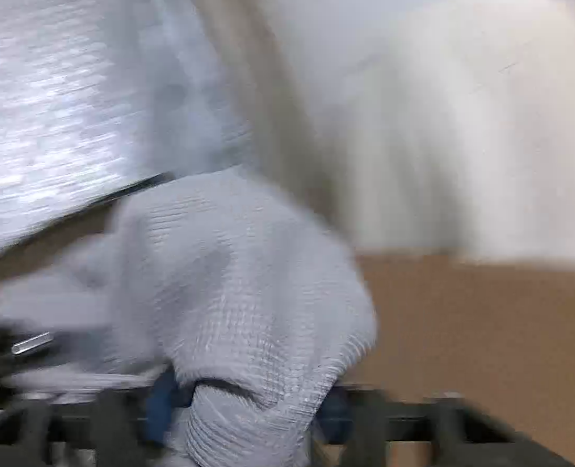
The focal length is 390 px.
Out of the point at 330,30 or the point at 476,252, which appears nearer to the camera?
the point at 476,252

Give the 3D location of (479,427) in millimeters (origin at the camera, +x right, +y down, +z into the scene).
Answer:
(47, 43, 75)

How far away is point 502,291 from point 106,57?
1.304m

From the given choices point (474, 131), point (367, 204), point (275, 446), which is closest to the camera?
point (275, 446)

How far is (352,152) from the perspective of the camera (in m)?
1.140

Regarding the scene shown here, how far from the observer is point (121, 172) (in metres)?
1.081

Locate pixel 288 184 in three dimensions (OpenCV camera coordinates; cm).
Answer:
(0.5, -19.2, 152.8)

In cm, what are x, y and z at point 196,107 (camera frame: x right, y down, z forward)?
(-32.7, -47.9, 137.9)

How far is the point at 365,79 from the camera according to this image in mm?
1033

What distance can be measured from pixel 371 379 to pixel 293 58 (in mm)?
1393

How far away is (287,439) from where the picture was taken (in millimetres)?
88

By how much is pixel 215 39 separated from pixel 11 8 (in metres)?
0.771

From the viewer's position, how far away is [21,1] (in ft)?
3.001

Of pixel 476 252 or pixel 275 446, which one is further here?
pixel 476 252

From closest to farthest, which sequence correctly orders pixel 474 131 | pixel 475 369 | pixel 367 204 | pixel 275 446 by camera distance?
1. pixel 275 446
2. pixel 475 369
3. pixel 474 131
4. pixel 367 204

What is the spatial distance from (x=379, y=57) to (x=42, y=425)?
1.106 metres

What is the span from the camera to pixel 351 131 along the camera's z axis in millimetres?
1123

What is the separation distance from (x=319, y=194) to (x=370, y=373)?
113.8cm

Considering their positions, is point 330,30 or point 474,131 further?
point 330,30

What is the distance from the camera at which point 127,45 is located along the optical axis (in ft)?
3.929

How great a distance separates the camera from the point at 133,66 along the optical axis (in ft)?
3.962

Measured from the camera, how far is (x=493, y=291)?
0.578 meters

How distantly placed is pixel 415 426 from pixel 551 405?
40.1 cm
